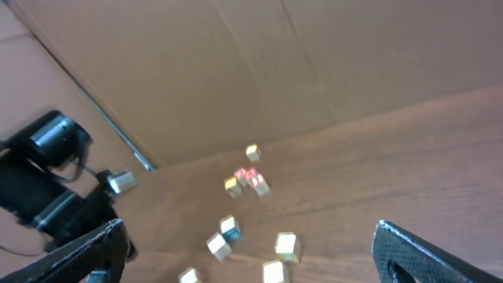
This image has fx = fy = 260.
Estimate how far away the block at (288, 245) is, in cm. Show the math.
True size ≈ 4.4 cm
Edges: (288, 233), (288, 262)
Size in pixels = 262 - 233 = 29 px
Depth = focal length · true size / size in pixels = 260 · 4.4 / 29 = 39.4 cm
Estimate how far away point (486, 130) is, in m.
0.42
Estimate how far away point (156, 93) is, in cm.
84.2
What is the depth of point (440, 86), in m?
0.53
